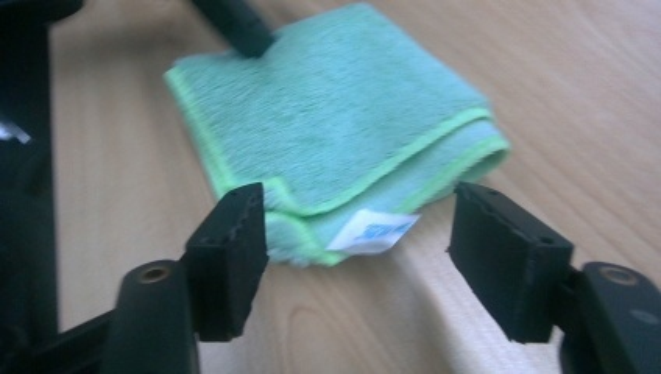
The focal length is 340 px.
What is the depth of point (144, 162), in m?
0.197
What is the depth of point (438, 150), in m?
0.146
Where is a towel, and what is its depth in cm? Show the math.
Pixel: (343, 120)
Edges: (212, 189), (431, 56)
Size in the image = sqrt((431 - 212)^2 + (189 - 56)^2) = 256 px
Real size: about 12.9 cm
Distance = focal length * real size / size in the image = 340 * 12.9 / 256 = 17.1 cm
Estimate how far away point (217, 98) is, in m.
0.182
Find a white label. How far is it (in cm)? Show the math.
Pixel: (373, 229)
Edges: (370, 252), (375, 212)
Size in the image = sqrt((375 - 370)^2 + (252 - 212)^2) = 40 px
Real size: about 1.6 cm
Distance = focal length * real size / size in the image = 340 * 1.6 / 40 = 13.6 cm
